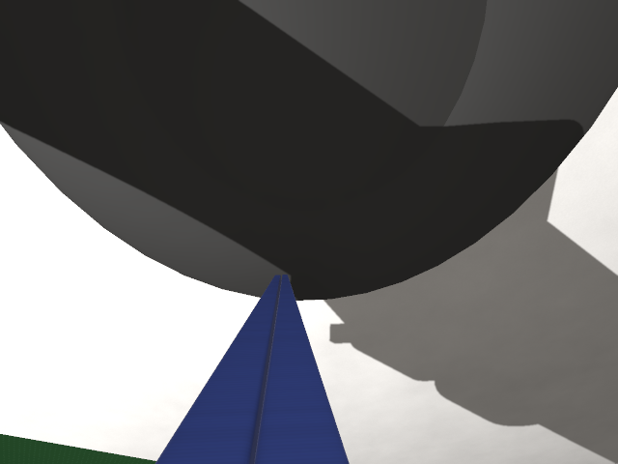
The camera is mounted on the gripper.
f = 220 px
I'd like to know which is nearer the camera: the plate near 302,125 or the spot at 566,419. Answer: the plate near 302,125
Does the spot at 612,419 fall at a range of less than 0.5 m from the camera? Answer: yes
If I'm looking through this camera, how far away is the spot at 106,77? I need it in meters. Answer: 0.074 m
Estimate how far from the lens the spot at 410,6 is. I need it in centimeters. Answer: 7.1 cm
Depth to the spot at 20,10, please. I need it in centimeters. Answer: 6.3 cm
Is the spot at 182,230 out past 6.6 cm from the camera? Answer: yes
